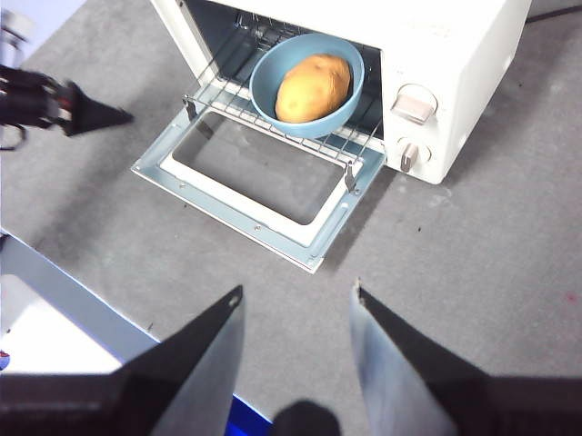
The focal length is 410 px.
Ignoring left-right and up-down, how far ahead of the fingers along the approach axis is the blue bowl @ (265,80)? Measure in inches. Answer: 14.0 inches
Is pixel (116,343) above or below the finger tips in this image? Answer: Below
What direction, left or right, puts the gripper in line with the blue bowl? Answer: Left
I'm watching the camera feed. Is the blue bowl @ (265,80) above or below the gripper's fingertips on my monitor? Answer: Above
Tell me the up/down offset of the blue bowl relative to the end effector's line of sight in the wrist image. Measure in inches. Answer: Up by 1.9 inches
